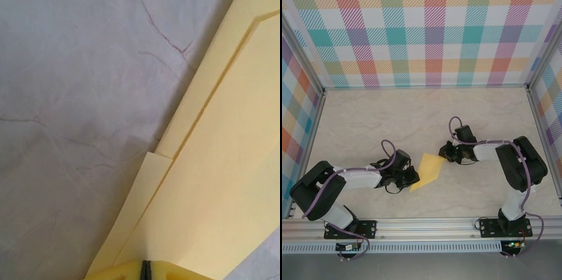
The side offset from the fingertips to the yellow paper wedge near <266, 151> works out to 4.5cm to the right.
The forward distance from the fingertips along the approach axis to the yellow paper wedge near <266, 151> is 3.6cm.
